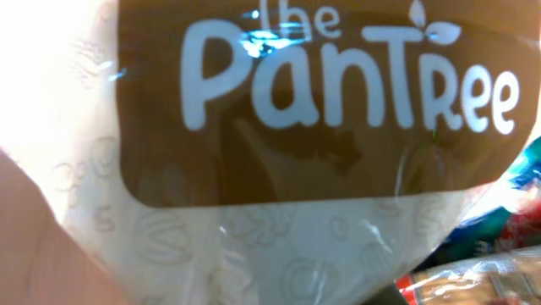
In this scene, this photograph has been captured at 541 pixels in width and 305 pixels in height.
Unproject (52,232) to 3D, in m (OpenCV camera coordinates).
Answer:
(-0.445, 0.162, 0.549)

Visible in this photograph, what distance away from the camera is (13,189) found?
1.706 feet

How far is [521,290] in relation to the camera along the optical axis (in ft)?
0.909

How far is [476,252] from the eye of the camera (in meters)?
0.338

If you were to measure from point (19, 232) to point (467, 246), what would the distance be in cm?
74.9

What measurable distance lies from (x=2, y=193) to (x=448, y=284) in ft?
2.375

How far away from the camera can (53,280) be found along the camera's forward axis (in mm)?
504

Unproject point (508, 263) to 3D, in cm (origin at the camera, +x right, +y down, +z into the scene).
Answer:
(25.2, 11.9, 29.0)

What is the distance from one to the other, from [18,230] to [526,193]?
0.823m

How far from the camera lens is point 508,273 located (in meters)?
0.286

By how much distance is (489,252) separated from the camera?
1.101ft

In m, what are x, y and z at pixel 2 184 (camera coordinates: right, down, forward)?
(-0.501, 0.059, 0.505)

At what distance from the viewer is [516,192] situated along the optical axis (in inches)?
13.22

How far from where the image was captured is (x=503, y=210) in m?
0.335

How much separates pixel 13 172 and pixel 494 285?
0.777 m

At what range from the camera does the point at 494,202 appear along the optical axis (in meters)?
0.337
